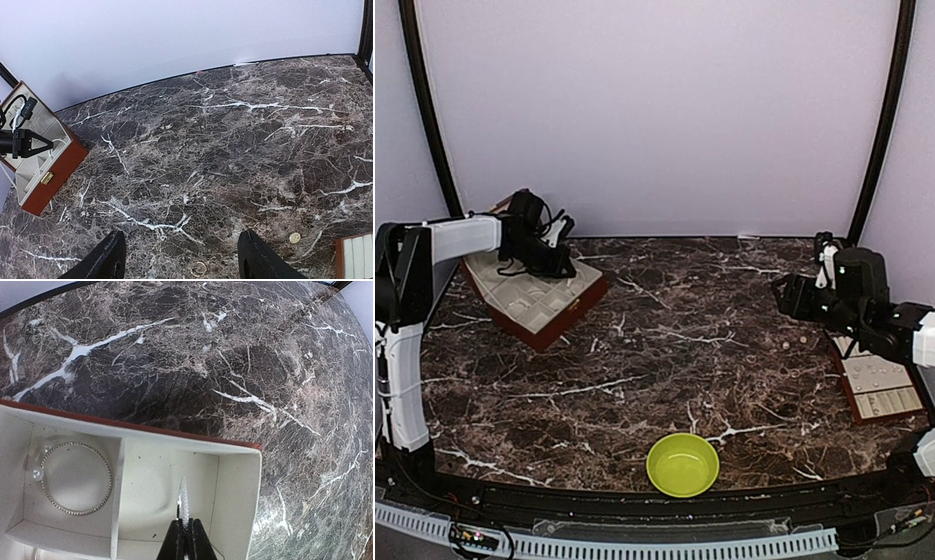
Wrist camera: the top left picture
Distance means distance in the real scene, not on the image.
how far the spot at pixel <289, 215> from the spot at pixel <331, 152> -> Roughly 12.3 centimetres.
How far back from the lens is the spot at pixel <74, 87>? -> 62.8 centimetres from the camera.
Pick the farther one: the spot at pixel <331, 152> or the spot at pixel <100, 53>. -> The spot at pixel <100, 53>, by depth.
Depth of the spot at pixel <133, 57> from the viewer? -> Approximately 51.1 centimetres.
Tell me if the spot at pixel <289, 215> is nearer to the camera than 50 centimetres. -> Yes
